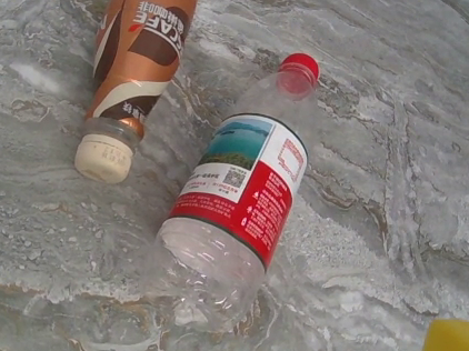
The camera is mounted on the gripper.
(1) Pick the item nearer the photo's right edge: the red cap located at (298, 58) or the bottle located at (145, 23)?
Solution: the red cap
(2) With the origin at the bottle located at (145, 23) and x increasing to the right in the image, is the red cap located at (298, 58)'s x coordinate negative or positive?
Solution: positive
